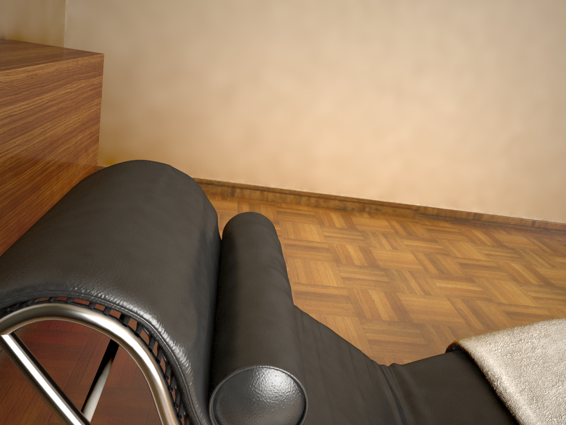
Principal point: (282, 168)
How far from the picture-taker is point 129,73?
310cm

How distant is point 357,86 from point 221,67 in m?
0.90

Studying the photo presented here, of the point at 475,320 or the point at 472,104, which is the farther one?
the point at 472,104

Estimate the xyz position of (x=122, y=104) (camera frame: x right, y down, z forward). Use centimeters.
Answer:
(-103, -41, 315)

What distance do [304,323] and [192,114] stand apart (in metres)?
2.27

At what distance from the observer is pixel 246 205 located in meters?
3.24

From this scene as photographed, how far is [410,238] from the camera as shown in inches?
124

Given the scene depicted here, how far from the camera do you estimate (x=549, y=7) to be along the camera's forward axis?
3229mm

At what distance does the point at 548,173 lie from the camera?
11.7 feet

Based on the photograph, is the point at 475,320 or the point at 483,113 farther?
the point at 483,113

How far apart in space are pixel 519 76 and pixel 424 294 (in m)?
1.80

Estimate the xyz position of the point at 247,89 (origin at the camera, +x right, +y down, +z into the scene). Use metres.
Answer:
(-0.23, -0.51, 3.20)

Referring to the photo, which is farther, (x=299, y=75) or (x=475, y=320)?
(x=299, y=75)

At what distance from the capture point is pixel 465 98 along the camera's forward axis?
335cm

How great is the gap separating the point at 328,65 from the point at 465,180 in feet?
4.29

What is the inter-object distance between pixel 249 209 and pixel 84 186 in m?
2.26

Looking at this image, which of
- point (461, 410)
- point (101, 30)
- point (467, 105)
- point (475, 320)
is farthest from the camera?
point (467, 105)

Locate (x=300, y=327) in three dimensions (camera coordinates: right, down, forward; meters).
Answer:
(0.04, 0.36, 1.12)

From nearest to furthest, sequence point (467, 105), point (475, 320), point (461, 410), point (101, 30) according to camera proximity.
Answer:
point (461, 410) < point (475, 320) < point (101, 30) < point (467, 105)

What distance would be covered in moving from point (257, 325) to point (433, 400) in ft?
2.24

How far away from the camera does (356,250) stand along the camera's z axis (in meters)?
2.81

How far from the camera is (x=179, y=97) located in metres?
3.17

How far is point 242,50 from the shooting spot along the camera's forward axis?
3.13 meters
